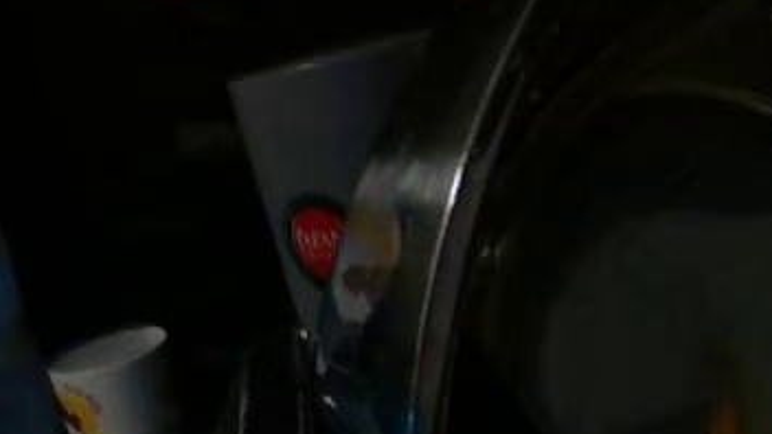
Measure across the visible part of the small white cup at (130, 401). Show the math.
Actual span ≈ 7.4 cm
Edges: (65, 418), (167, 393)
Apparent span = √((167 − 65)² + (418 − 393)²) = 105 px
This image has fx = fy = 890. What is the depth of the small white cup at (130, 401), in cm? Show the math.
Depth = focal length × actual span ÷ apparent span = 890 × 7.4 ÷ 105 = 62.7 cm
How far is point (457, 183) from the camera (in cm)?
6.9
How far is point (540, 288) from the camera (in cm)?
13.3
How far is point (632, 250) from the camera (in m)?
0.14
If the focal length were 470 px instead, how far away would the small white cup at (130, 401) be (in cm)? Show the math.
Depth = focal length × actual span ÷ apparent span = 470 × 7.4 ÷ 105 = 33.1 cm
